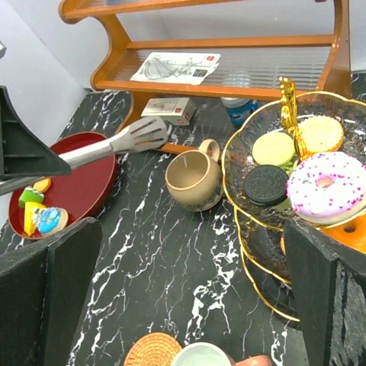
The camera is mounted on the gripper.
The remaining forward travel before the fingers are even with the pink donut at (x=327, y=187) is 88 millimetres.
With respect to the gripper tips, the lateral displacement of the pink donut at (x=327, y=187) is 106 millimetres to the right.
